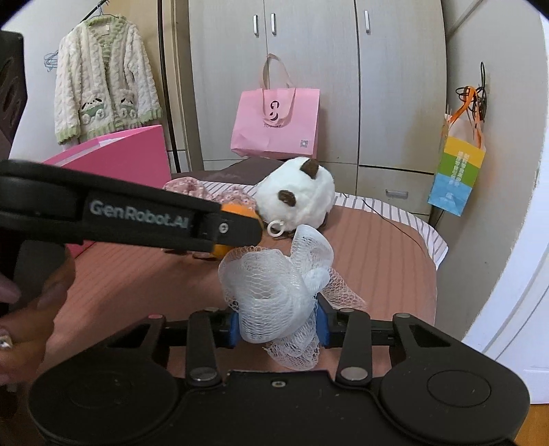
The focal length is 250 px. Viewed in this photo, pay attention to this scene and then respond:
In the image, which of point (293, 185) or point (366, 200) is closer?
point (293, 185)

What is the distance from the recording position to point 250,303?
0.386 feet

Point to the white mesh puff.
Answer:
(275, 285)

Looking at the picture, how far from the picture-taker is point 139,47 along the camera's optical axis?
842 mm

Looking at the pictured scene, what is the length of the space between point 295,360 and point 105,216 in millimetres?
111

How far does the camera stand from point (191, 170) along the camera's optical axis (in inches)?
52.12

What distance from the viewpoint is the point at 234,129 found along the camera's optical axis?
0.888m

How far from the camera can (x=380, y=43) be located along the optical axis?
2.191 ft

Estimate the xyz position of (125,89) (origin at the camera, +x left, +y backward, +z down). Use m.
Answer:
(0.739, -0.907, -0.746)

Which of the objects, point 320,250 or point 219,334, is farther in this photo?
point 320,250

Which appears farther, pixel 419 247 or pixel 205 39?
pixel 205 39

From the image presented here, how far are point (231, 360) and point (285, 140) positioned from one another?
0.819 meters

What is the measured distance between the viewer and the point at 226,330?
0.094 meters

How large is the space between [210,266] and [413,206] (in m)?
1.019

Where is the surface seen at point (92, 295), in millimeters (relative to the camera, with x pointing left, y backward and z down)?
(173, -190, 49)

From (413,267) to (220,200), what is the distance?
0.647 ft

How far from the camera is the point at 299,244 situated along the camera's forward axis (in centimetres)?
14.2

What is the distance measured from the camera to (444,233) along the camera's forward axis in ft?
2.651
